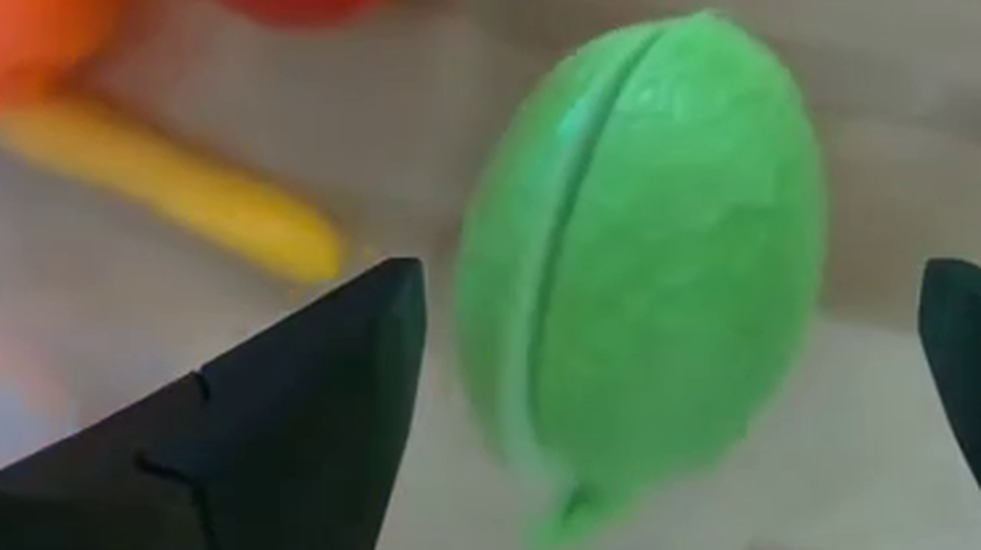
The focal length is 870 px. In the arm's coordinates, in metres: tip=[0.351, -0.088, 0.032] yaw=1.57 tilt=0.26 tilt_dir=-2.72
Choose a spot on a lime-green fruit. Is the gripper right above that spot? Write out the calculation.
Lime-green fruit: at (642, 272)
Spot straight below the gripper: (702, 296)
Offset right in the picture: about -0.008 m
Offset up in the picture: about 0.004 m
Picture right, in the arm's axes = (cos(yaw), sin(yaw)) = (cos(1.57), sin(1.57)) = (0.001, 1.000)
Picture up, in the arm's axes = (-sin(yaw), cos(yaw)) = (-1.000, 0.001)
Move = offset right * picture right + offset up * picture up = -0.008 * (0.001, 1.000) + 0.004 * (-1.000, 0.001) = (-0.004, -0.008) m
New position = tip + move = (0.351, -0.088) + (-0.004, -0.008) = (0.347, -0.096) m
Length of the move = sqrt((-0.004)^2 + (-0.008)^2) = 0.009 m
Lined up (within 0.02 m)? 0.009 < 0.02, so yes
